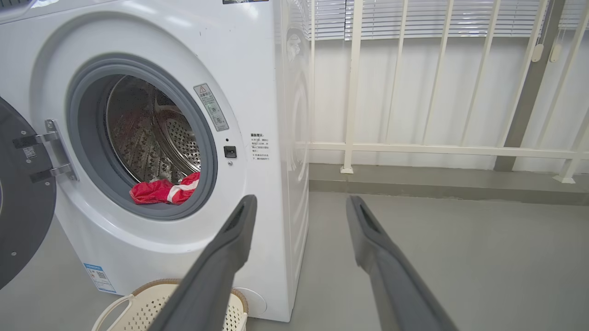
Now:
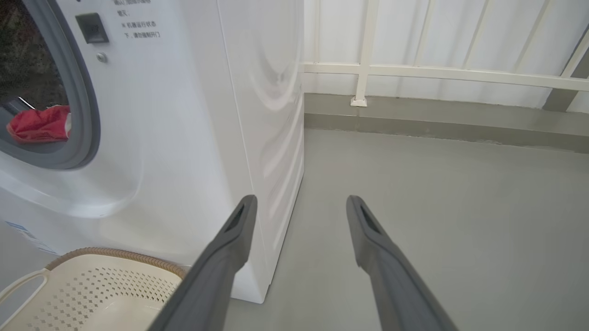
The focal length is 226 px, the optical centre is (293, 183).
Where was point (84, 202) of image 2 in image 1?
[173, 243]
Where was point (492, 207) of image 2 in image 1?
[457, 247]
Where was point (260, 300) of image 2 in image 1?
[288, 320]
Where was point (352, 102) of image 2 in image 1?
[341, 170]
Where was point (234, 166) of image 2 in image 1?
[285, 214]
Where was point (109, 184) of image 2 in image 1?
[200, 229]
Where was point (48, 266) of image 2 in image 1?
[133, 293]
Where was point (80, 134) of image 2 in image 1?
[197, 198]
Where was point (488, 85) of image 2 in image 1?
[445, 155]
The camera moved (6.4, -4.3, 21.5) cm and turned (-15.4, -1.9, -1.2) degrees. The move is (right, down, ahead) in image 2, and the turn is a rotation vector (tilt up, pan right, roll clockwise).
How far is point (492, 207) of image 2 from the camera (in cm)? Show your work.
Match in image 1: (457, 247)
Lens distortion: too large to triangulate
Estimated depth ≈ 65.4 cm
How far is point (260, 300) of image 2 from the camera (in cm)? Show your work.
Match in image 1: (288, 320)
Lens distortion: small
Corrected for the turn = (288, 320) rotated by (15.4, 1.9, 1.2) degrees = (294, 247)
Parallax in y = 247 − 300 = -53 px
Pixels from centre = 247 − 183 = 64 px
Depth = (focal length × move down − pixels from centre × move ahead) / parallax = (226 × (-4.3) − 64 × 21.5) / (-53) = (-971.8 − 1376) / (-53) = -2347.8 / (-53) = 44.3 cm
